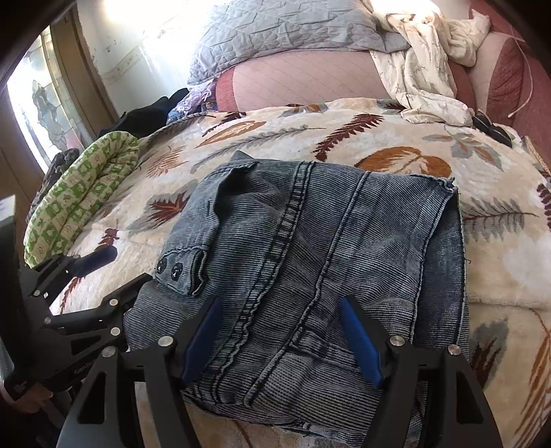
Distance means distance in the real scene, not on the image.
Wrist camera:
So how far is the spot at pixel 196,410 from the spot at pixel 455,300? A rough figure will do.
The distance is about 7 in.
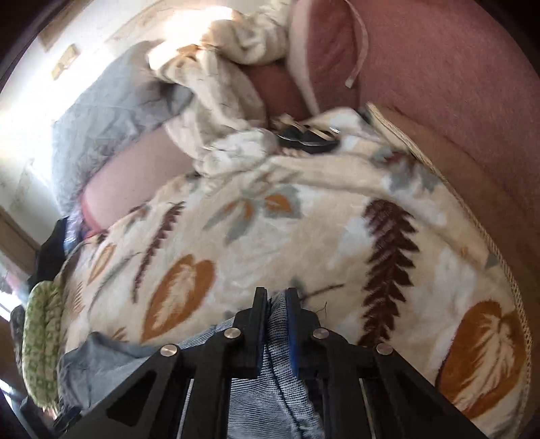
So how far is the spot at pixel 292,227 from the spot at pixel 264,113? A rough figure will do.
The distance is about 12 in.
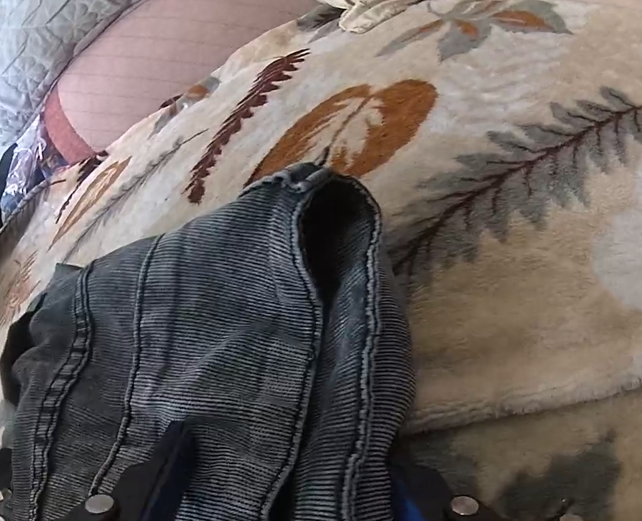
So how far is the spot at pixel 337,317 from the spot at pixel 491,361? A rough figure will do.
The distance is about 2 in.
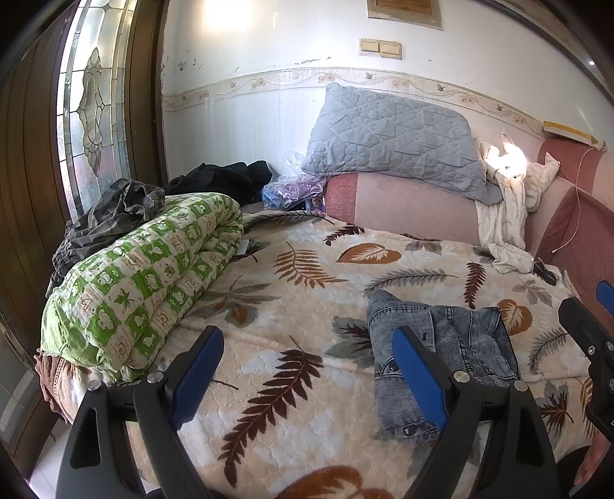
So how far is the spot at pixel 453,182 from the spot at pixel 246,149? A rough figure will do.
The distance is about 34 in.
